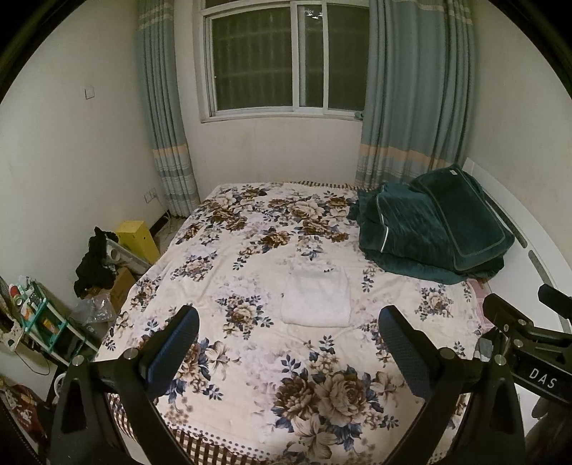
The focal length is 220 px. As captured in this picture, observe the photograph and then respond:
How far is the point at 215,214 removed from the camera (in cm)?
125.5

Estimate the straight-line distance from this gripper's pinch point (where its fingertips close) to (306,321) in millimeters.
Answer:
651

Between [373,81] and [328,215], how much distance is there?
931 millimetres

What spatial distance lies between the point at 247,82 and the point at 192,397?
1.983 metres

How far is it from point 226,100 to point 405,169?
5.064 feet

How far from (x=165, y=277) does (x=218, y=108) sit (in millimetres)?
1490

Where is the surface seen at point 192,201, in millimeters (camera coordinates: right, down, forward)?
(-896, -387, 1922)

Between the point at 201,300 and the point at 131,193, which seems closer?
the point at 201,300

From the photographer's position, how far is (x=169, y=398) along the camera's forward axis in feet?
1.596

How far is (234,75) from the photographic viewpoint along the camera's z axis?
137.7 centimetres

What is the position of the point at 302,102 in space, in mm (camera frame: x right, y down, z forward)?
(112, -1061, 1421)

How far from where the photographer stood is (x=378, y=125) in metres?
1.221

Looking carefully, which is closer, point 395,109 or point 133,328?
point 133,328

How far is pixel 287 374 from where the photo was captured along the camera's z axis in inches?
23.14

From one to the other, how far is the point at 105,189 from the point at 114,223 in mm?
303

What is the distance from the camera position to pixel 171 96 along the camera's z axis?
4.203 ft

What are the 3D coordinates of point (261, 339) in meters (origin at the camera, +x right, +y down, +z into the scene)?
(-0.088, 0.325, 0.681)

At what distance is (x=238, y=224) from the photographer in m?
1.163

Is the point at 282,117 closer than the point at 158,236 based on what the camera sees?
Yes

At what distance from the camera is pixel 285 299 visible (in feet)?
2.613

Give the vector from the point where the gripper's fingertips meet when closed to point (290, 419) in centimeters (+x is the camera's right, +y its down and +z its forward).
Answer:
(0.9, 46.7, 34.2)

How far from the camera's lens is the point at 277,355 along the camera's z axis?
63.6 centimetres

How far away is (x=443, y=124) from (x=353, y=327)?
1.424m

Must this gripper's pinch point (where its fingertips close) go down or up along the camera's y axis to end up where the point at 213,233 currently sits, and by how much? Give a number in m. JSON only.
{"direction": "up", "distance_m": 0.081}

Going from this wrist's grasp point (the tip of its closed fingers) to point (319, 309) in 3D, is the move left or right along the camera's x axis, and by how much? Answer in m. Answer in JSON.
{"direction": "right", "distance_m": 0.114}

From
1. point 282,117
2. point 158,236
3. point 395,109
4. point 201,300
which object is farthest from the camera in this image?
point 158,236

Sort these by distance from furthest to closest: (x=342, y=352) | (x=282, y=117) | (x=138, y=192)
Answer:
(x=138, y=192), (x=282, y=117), (x=342, y=352)
